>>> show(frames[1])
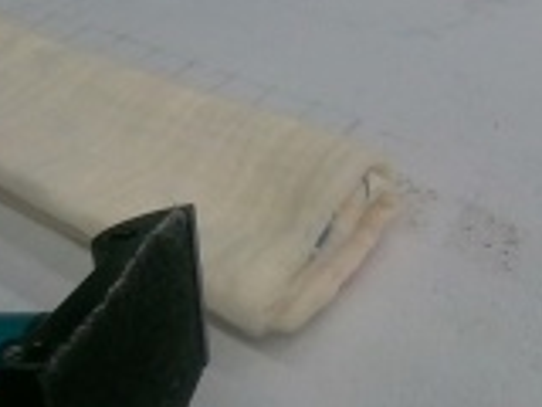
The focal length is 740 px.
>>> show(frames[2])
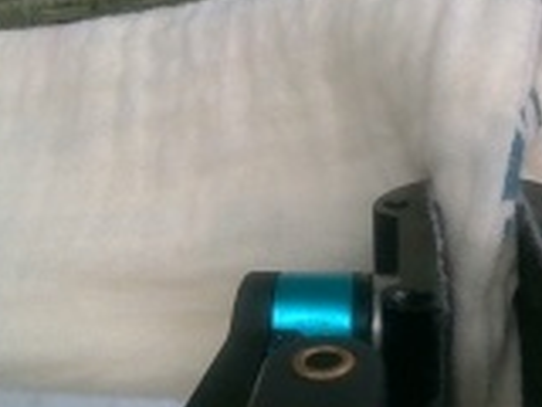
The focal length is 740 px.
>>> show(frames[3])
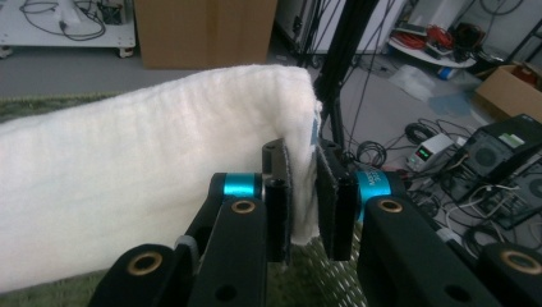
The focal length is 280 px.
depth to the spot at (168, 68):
167.9 centimetres
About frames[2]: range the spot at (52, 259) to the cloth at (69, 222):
0.7 centimetres
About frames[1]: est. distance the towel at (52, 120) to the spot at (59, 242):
4.2 centimetres
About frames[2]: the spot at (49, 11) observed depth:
34.9 centimetres
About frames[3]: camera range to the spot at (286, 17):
203.4 centimetres
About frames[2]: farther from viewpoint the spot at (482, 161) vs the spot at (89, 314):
the spot at (89, 314)
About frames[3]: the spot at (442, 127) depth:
181.4 centimetres
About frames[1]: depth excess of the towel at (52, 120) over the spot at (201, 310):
13.8 centimetres
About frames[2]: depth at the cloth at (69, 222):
14.1 centimetres
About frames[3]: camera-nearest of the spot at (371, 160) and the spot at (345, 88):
the spot at (371, 160)
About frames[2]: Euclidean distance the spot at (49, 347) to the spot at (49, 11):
24.0 centimetres
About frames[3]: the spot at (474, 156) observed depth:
121.6 centimetres
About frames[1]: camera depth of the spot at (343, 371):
18.8 centimetres
